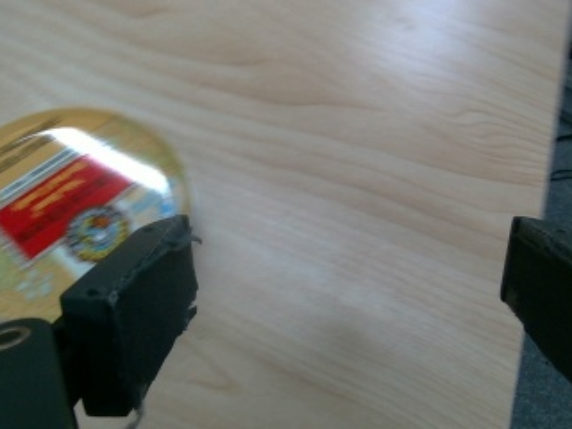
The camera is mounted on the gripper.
**What depth would a depth sensor at the camera report for the spot at pixel (38, 58)?**
I'd estimate 162mm.

**distance from camera to the spot at pixel (372, 372)?**
Roughly 135mm.

**Who is nearer to the camera, the round gold tin near (47, 206) or the spot at pixel (113, 56)?**
The round gold tin near (47, 206) is nearer.

**What's the z-distance of the spot at pixel (383, 383) from the camera?**
I'd estimate 134mm.

